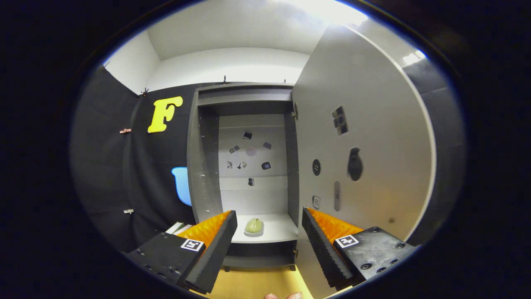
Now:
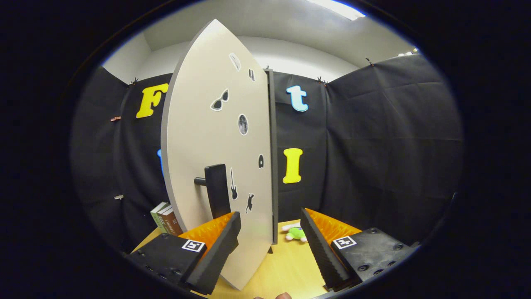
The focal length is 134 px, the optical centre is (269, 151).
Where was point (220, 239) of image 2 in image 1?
on the gripper
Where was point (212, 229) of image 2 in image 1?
on the gripper
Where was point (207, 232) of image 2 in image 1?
on the gripper
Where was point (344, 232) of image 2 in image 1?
on the gripper
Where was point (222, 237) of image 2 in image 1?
on the gripper
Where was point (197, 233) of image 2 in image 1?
on the gripper
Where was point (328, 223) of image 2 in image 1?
on the gripper
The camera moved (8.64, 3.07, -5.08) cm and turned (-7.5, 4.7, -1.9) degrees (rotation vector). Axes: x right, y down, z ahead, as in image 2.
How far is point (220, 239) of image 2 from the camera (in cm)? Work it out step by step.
Match in image 1: it moves with the camera, so can't triangulate
Depth by eye ~ 7.6 cm
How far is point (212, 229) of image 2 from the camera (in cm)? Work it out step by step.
Match in image 1: it moves with the camera, so can't triangulate
Depth by eye ~ 9.1 cm
